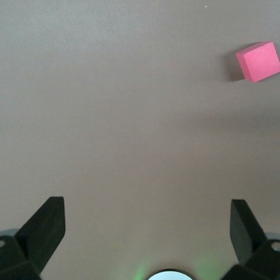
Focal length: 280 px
Give the straight-line distance between the pink cube at <259, 63> and the tool tip.

I estimate 44.0 cm.

